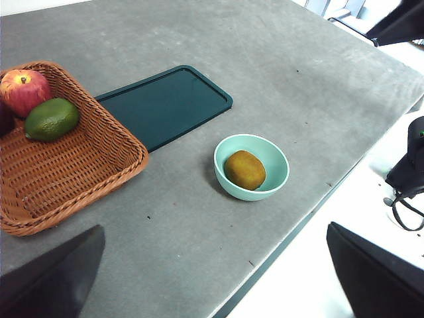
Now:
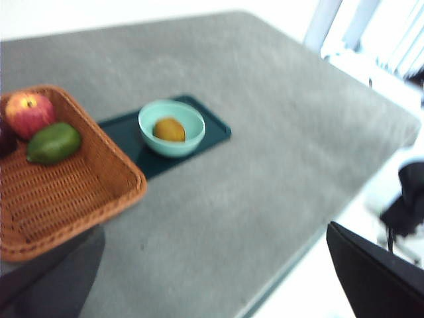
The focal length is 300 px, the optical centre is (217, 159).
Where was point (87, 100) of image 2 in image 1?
[84, 75]
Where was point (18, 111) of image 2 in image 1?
[13, 88]
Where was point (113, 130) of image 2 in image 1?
[112, 103]
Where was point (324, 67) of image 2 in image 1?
[328, 30]
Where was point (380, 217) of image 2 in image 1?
[387, 177]
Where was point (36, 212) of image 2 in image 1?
[40, 188]
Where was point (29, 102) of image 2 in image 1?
[23, 78]
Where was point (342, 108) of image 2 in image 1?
[346, 72]
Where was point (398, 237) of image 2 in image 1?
[405, 194]
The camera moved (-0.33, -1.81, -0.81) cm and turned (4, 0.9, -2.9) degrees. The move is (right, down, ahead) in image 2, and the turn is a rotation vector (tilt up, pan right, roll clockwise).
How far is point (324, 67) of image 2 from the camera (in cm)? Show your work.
Match in image 1: (328, 30)
Lens distortion: small
Without the rotation = (328, 30) rotated by (-4, -0.9, 2.9) degrees = (326, 60)
Disparity in y = 60 − 67 = -7 px, too small to triangulate
Depth ≈ 101.7 cm
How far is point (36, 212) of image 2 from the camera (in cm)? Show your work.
Match in image 1: (40, 188)
Lens distortion: small
Without the rotation = (40, 188) rotated by (-4, -0.9, 2.9) degrees = (30, 200)
Disparity in y = 200 − 212 = -12 px
Pixels from centre = 200 − 159 = 41 px
Depth = (focal length × move down − pixels from centre × move ahead) ÷ disparity = (300 × (-1.81) − 41 × (-0.81)) ÷ (-12) = (-543 − (-33.21)) ÷ (-12) = -509.79 ÷ (-12) = 42.5 cm
